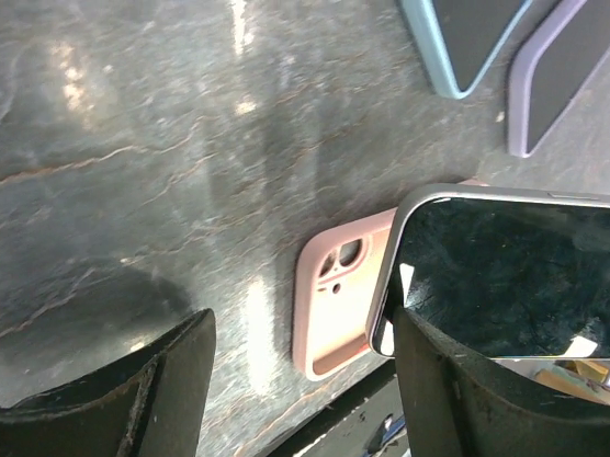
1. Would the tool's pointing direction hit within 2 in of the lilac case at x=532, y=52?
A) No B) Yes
A) No
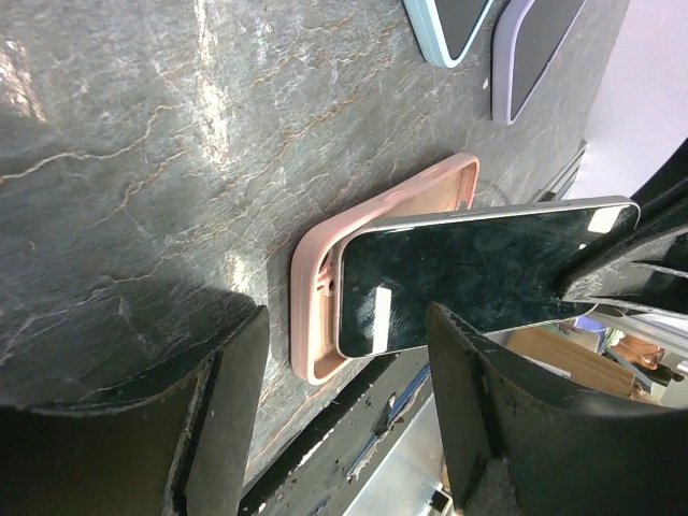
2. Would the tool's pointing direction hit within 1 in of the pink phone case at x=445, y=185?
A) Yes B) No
B) No
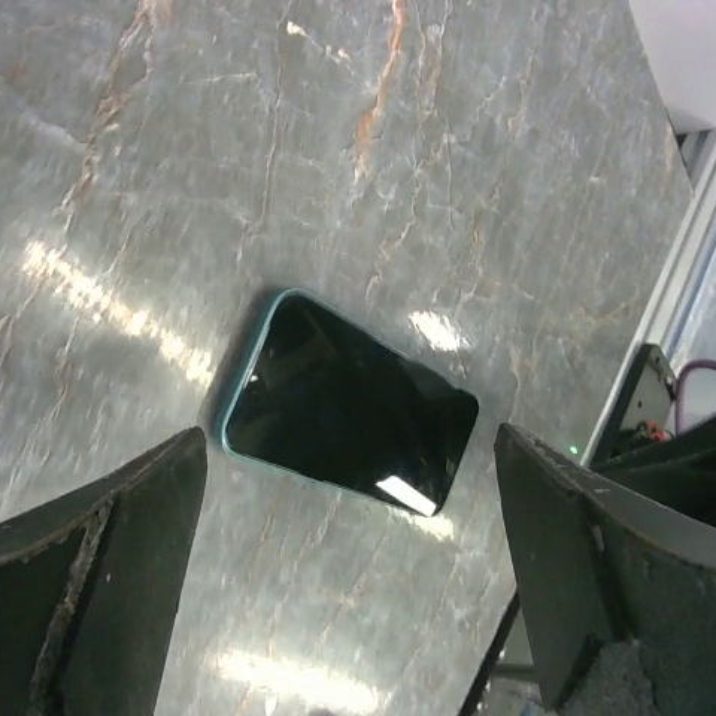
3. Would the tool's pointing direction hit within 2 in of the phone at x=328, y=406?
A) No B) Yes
A) No
